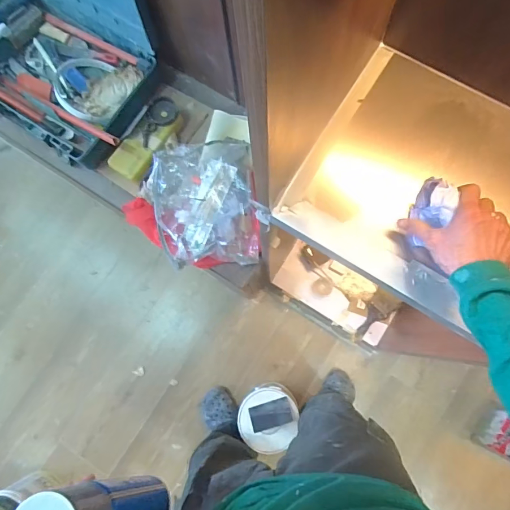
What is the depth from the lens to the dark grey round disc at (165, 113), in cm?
103.9
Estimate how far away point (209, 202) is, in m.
0.943
